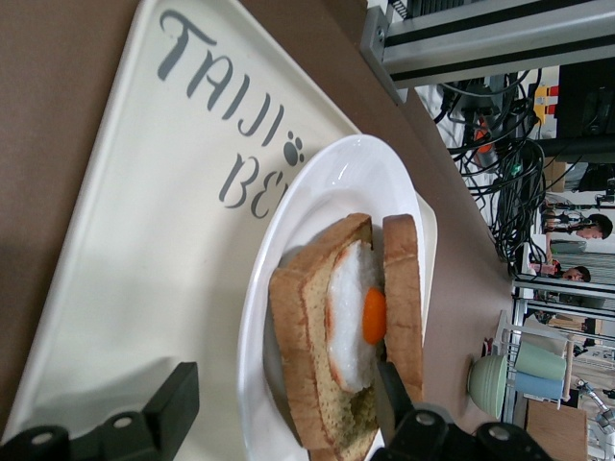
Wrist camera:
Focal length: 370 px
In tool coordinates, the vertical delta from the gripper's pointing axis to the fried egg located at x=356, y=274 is 34 millimeters up.
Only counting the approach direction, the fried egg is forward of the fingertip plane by 59 millimeters.
